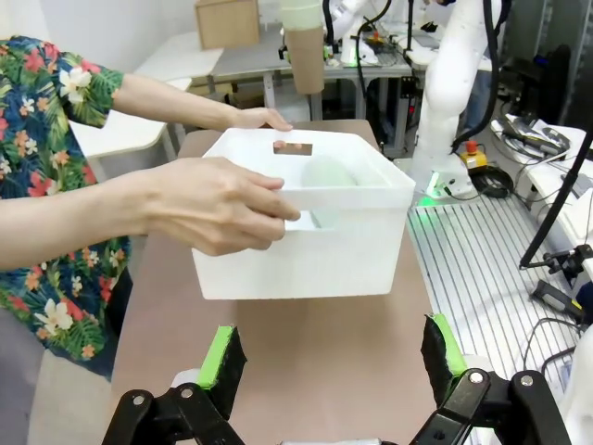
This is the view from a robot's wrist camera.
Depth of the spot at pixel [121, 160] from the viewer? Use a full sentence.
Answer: Measured from the camera, the spot at pixel [121, 160] is 2.08 m away.
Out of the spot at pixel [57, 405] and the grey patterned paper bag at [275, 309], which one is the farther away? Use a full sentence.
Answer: I don't see a grey patterned paper bag.
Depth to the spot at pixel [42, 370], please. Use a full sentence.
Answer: The camera is separated from the spot at pixel [42, 370] by 1.31 m.
